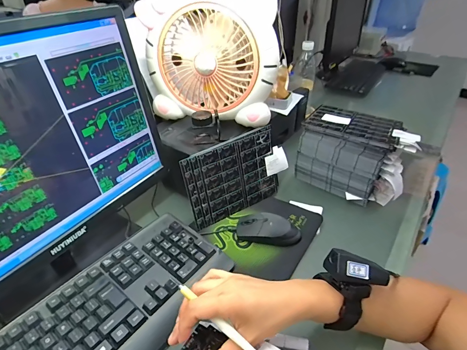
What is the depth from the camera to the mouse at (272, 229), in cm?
52.8
